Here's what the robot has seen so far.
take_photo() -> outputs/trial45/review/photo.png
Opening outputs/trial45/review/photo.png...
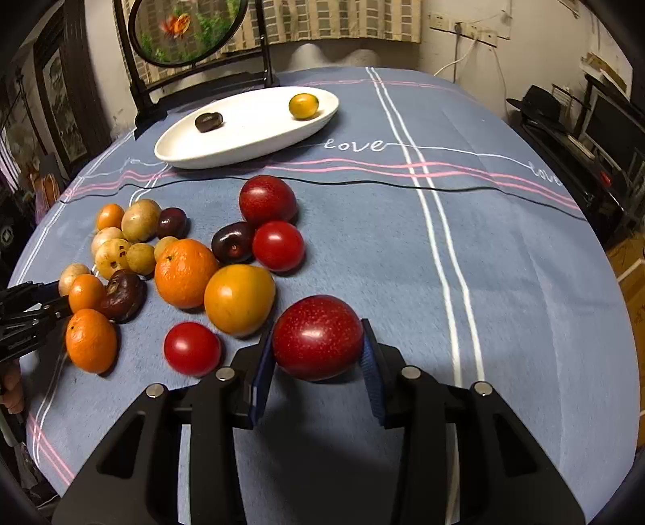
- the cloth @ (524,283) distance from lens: 128 millimetres
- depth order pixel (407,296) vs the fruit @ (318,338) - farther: pixel (407,296)
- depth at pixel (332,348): 90 millimetres
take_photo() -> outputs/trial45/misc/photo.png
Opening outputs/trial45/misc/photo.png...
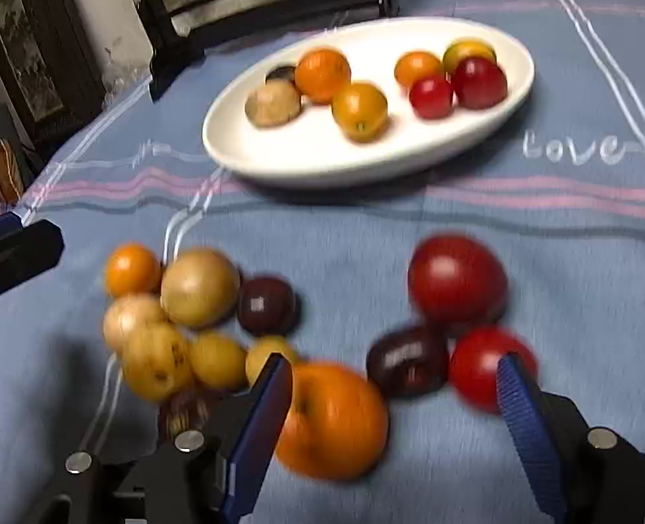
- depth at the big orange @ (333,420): 124 millimetres
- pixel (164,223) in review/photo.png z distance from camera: 174 millimetres
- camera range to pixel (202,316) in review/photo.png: 142 millimetres
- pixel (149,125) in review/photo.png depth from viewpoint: 449 millimetres
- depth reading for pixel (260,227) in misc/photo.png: 246 millimetres
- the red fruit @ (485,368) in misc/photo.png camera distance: 125 millimetres
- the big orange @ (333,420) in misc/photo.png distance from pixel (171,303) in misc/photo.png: 117 millimetres
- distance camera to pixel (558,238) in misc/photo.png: 171 millimetres
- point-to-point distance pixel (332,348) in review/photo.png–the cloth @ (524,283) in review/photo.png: 143 millimetres
